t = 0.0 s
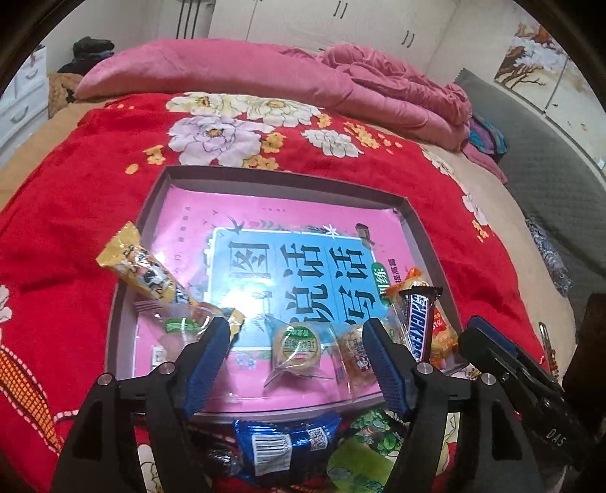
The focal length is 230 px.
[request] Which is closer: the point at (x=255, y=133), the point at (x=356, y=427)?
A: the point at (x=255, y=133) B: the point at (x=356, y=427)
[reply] B
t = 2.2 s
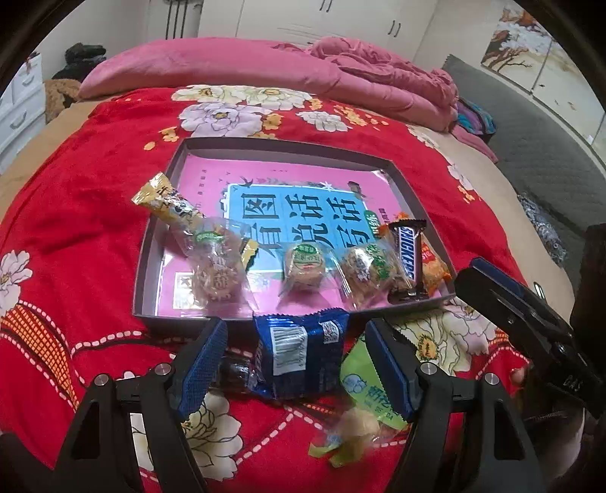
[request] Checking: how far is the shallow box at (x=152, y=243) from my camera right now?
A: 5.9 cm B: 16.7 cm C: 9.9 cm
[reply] B
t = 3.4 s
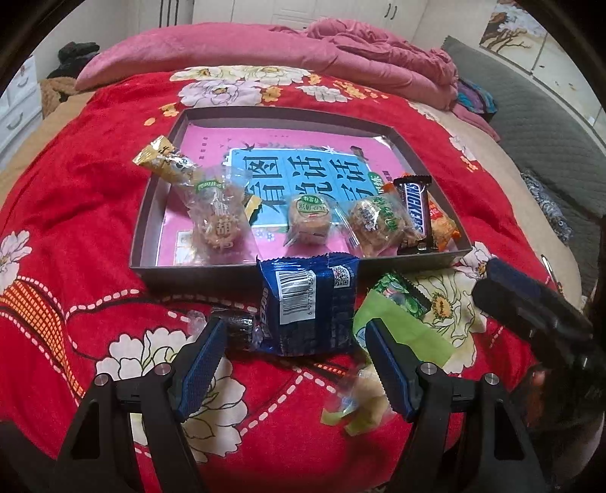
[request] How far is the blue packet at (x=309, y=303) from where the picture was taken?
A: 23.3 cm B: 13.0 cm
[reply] B
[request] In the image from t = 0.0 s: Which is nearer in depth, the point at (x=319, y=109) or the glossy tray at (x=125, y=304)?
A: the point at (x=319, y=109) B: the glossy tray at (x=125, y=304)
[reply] B
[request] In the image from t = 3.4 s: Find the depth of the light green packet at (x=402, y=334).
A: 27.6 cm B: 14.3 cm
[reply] B
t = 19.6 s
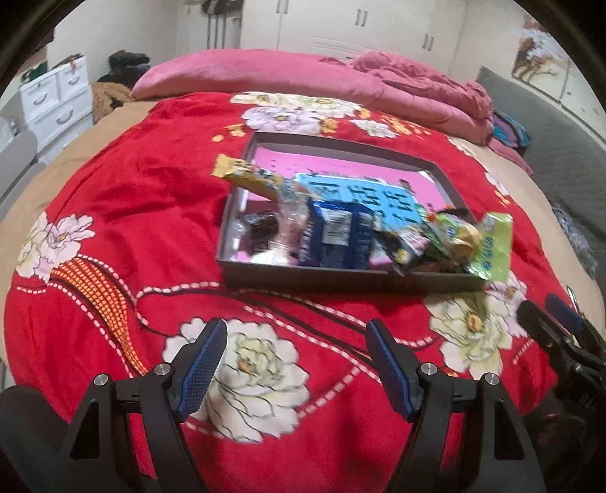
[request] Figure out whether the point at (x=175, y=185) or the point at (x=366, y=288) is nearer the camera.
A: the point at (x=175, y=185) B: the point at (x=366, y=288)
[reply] B
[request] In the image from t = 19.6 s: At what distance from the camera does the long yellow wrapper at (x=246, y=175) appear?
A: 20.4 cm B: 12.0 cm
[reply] A
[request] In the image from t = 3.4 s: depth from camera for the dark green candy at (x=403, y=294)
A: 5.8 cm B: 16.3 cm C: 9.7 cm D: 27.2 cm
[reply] B
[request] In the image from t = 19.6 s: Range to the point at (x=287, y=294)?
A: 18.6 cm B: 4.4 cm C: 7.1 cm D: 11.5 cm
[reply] A
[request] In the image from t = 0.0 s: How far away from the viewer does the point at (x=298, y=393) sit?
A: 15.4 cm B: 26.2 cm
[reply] A
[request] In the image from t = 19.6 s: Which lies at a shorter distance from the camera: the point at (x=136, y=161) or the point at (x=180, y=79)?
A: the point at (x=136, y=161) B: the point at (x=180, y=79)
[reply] A
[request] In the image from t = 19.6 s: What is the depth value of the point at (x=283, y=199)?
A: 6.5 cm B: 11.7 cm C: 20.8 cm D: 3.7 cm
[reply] C
